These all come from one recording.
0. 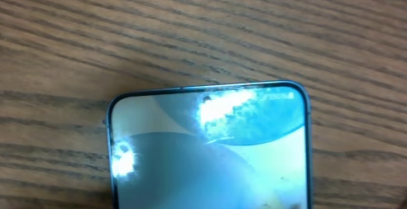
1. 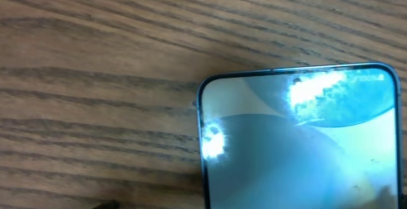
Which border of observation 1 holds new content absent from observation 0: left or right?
Left.
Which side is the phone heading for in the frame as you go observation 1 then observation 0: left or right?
Left.
